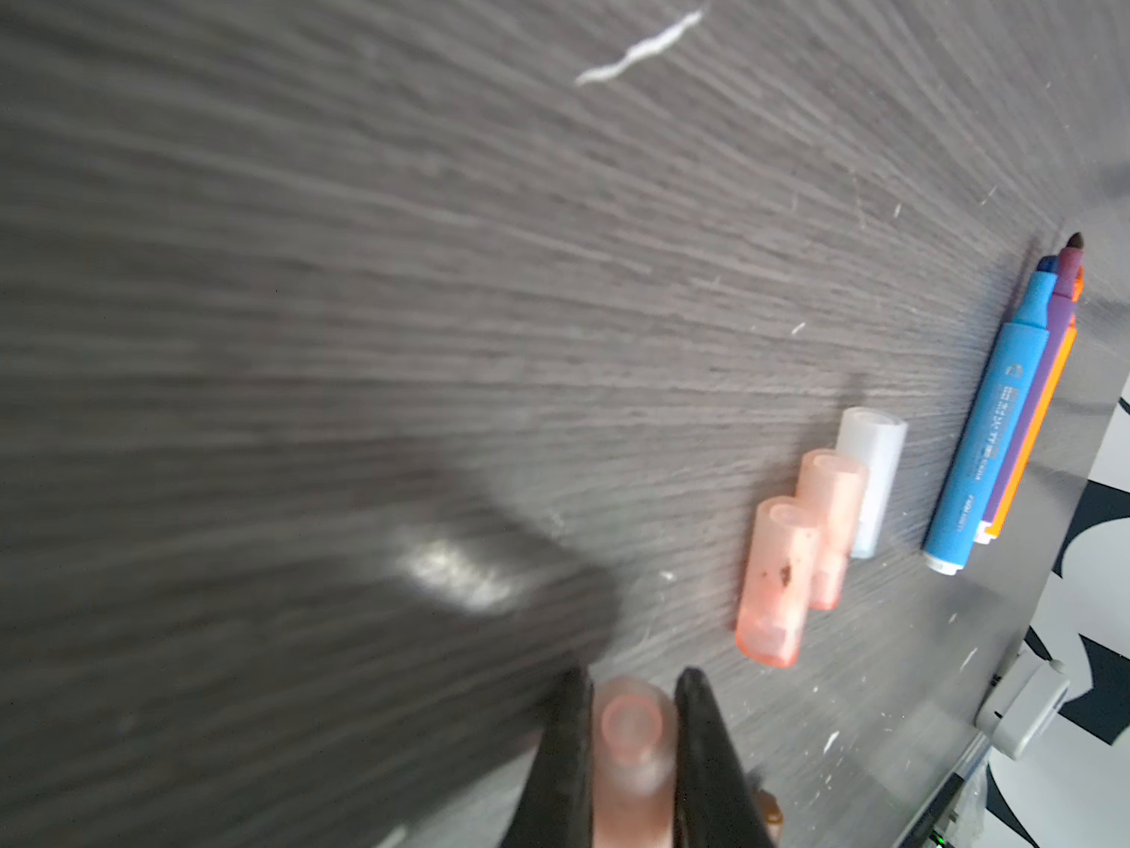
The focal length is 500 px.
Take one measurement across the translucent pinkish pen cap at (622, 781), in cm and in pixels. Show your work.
Physical size ≈ 1.1 cm
Endpoints: (592, 781), (675, 782)
Size in pixels = √((675 - 592)² + (782 - 781)²) = 83 px
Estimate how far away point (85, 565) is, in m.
0.047
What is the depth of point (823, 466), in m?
0.121
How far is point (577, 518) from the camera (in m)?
0.084
